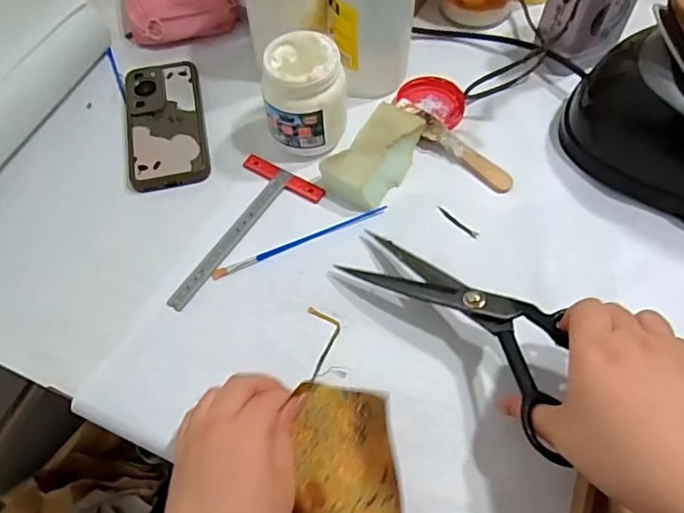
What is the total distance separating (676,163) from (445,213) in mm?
204

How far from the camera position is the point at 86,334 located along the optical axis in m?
0.456

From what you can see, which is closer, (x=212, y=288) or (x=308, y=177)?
(x=212, y=288)

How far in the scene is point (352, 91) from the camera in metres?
0.574

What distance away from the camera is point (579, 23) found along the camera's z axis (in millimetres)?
548

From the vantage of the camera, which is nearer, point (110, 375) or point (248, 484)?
point (248, 484)

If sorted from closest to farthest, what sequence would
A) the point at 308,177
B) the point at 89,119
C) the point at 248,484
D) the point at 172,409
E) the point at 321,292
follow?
the point at 248,484 < the point at 172,409 < the point at 321,292 < the point at 308,177 < the point at 89,119

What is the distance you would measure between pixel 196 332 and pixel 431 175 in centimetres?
26.2

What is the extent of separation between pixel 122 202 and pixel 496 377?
1.234 feet

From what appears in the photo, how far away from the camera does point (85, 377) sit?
430 mm

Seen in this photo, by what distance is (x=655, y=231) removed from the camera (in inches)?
19.24

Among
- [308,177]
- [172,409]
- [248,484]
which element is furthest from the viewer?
[308,177]

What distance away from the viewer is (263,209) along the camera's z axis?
20.00 inches

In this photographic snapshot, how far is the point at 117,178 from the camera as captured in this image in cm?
53.1

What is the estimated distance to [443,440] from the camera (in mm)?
401

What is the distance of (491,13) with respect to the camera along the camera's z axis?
626 mm

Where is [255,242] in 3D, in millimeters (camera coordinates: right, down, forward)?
(-79, -12, 490)

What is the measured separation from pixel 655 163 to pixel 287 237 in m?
0.336

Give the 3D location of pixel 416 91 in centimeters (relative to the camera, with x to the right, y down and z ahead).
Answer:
(7.7, -17.2, 57.8)

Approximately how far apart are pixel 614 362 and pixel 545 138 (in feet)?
0.950

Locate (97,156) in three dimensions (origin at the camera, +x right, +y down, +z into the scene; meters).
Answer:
(-0.248, -0.101, 0.546)

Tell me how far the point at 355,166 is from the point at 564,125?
21.0 cm

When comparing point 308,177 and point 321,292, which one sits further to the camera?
point 308,177
